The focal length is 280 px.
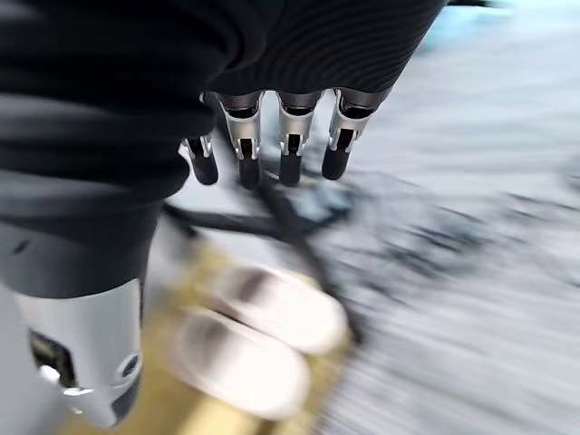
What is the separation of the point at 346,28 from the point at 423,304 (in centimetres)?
83.8

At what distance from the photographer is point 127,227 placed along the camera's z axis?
62 millimetres

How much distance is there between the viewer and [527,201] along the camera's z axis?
81.0 cm

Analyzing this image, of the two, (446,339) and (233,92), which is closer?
(233,92)

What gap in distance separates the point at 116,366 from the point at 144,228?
0.038 meters

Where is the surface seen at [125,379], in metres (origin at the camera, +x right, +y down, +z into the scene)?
(-0.041, 0.040, 0.077)

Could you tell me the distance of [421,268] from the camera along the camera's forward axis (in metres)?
0.827

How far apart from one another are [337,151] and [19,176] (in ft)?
0.437

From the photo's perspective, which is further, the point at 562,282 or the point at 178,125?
the point at 562,282

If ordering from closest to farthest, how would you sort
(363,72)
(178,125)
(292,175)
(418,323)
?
(178,125)
(363,72)
(292,175)
(418,323)

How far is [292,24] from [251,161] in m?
0.106

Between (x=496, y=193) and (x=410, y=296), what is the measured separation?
16.48 inches

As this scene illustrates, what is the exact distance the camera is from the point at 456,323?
71.3 cm

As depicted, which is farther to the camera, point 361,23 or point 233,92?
point 233,92

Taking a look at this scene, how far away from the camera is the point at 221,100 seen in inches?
4.48

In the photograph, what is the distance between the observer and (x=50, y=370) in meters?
0.069

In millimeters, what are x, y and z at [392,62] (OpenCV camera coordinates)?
(33, -47, 80)

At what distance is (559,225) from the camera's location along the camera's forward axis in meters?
0.737

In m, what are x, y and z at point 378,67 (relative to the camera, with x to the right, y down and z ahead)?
(0.029, -0.047, 0.082)

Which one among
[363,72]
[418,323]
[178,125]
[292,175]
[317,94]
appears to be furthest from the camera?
[418,323]

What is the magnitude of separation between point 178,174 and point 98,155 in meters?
0.016

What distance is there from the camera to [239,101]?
0.365ft

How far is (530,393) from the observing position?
0.572 meters
